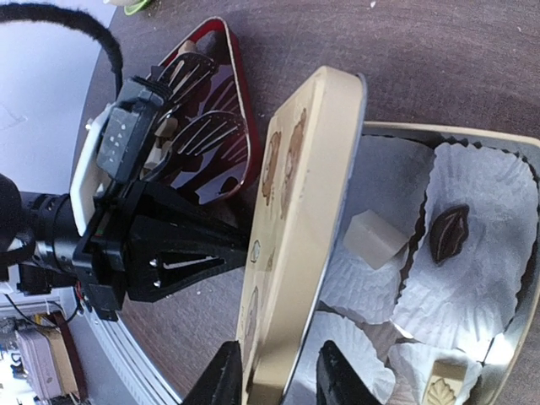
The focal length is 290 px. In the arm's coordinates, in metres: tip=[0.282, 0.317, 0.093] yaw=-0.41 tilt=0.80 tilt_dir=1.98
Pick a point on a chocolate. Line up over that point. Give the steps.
Chocolate: at (449, 234)
Spot straight below the gripper: (278, 354)
Error right in the image ≈ 0.051 m
Error up in the image ≈ 0.038 m
Image right, in the arm's axes = (cos(yaw), sin(yaw)) = (cos(-0.41), sin(-0.41)) = (0.917, -0.399)
Image up, in the arm's axes = (-sin(yaw), cos(yaw)) = (0.399, 0.917)
Move = error right · image right + error up · image up = 0.051 · (0.917, -0.399) + 0.038 · (0.399, 0.917) = (0.062, 0.014) m
Goal = tip + move = (0.282, 0.317) + (0.062, 0.014) = (0.344, 0.331) m
Length of the move = √(0.062² + 0.014²) = 0.064 m
Lined up before moving (within 0.02 m)? 0.064 ≥ 0.02, so no
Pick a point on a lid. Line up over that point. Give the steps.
Lid: at (314, 130)
Spot straight below the gripper: (278, 354)
Error right in the image ≈ 0.024 m
Error up in the image ≈ 0.069 m
Image right, in the arm's axes = (cos(yaw), sin(yaw)) = (cos(-0.41), sin(-0.41)) = (0.917, -0.399)
Image up, in the arm's axes = (-sin(yaw), cos(yaw)) = (0.399, 0.917)
Move = error right · image right + error up · image up = 0.024 · (0.917, -0.399) + 0.069 · (0.399, 0.917) = (0.050, 0.054) m
Goal = tip + move = (0.282, 0.317) + (0.050, 0.054) = (0.332, 0.371) m
Length of the move = √(0.050² + 0.054²) = 0.074 m
Lined up before moving (within 0.02 m)? 0.074 ≥ 0.02, so no
